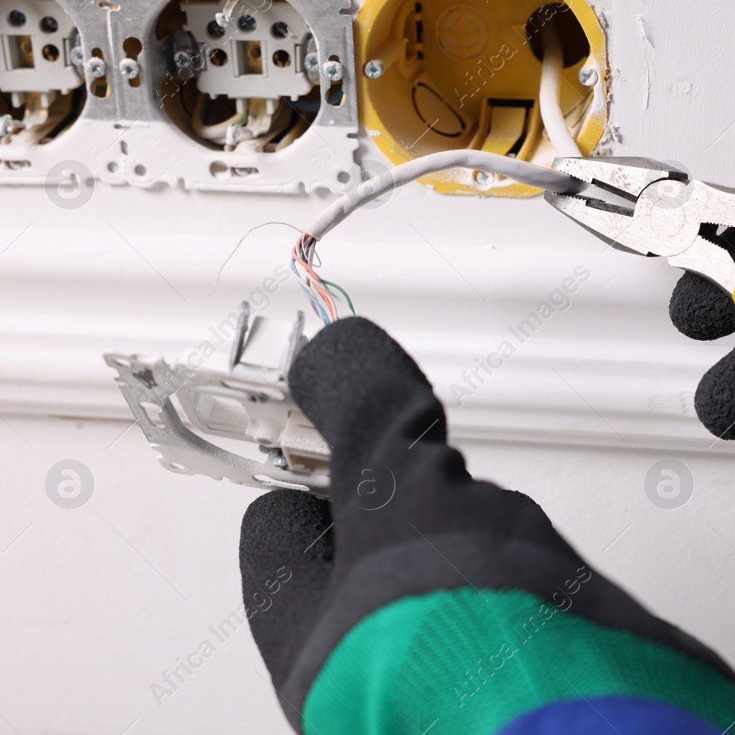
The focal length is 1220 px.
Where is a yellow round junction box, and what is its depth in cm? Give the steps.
Pixel: (476, 63)
Opposite edges: (358, 58), (605, 65)
Size in the image = sqrt((605 - 358)^2 + (65 - 58)^2) = 247 px
Physical size: about 7.2 cm
Distance = focal length * physical size / size in the image = 1220 * 7.2 / 247 = 35.6 cm
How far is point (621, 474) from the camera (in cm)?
36.5
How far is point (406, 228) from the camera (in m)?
0.35
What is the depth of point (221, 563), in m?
0.39
